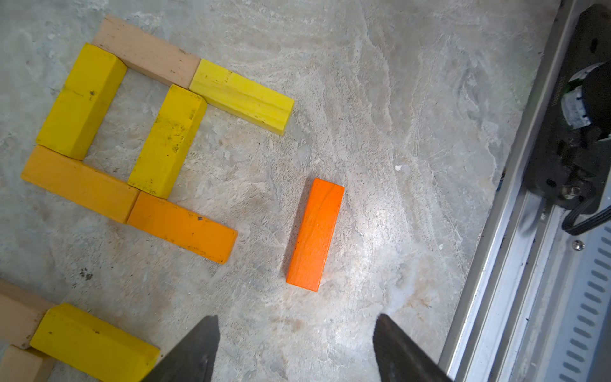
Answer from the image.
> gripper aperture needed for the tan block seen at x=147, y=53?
approx. 33 millimeters
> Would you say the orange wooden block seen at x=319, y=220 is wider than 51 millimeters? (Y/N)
N
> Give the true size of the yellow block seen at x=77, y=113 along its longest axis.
approx. 89 millimeters
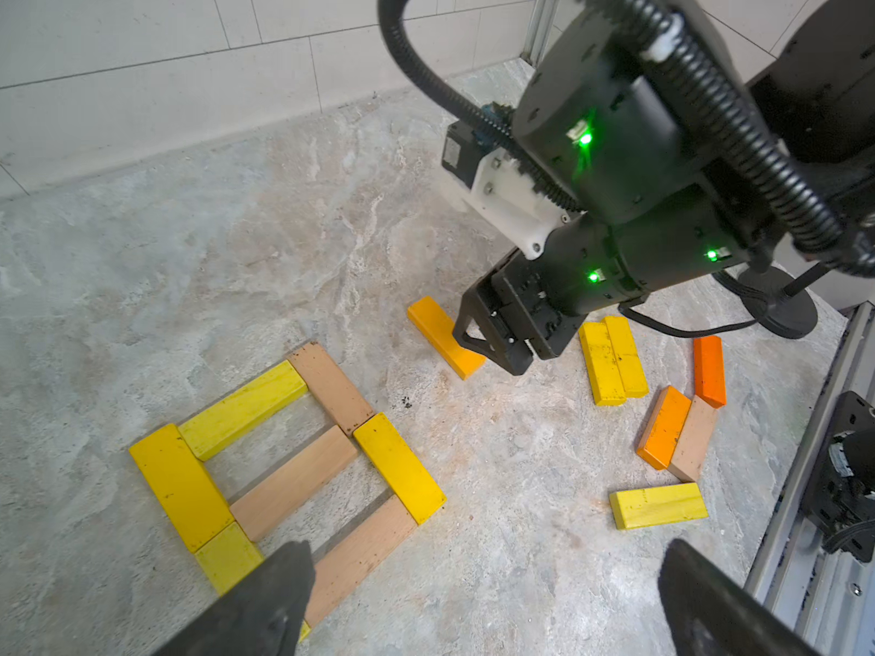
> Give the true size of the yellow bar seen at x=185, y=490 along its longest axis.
approx. 87 millimeters
